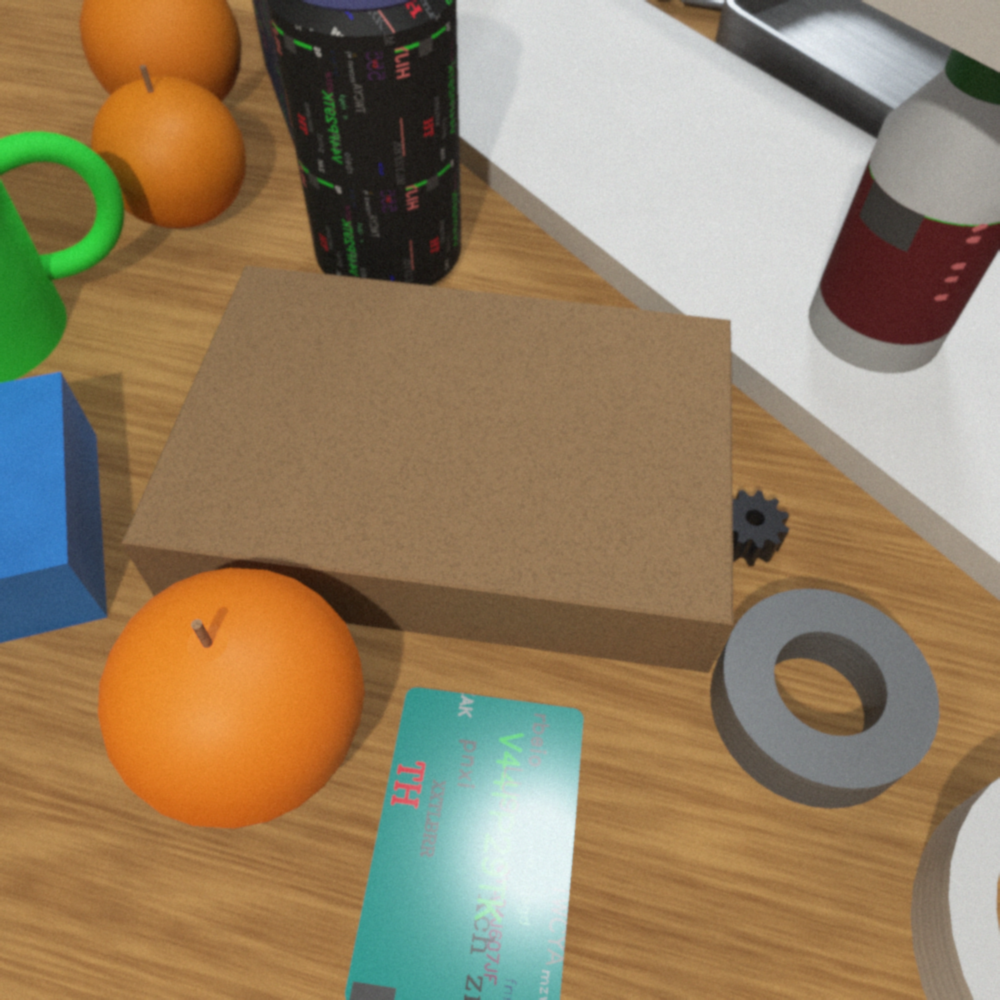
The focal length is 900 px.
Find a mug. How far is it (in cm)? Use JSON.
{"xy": [32, 273], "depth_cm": 33.2}
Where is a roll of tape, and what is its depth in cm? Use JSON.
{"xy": [858, 657], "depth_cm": 26.9}
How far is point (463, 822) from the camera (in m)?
0.252
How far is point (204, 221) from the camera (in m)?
0.382
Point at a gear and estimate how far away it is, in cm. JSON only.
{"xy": [757, 527], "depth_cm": 29.7}
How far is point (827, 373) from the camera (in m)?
0.334
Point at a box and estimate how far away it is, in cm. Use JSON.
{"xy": [460, 465], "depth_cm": 28.1}
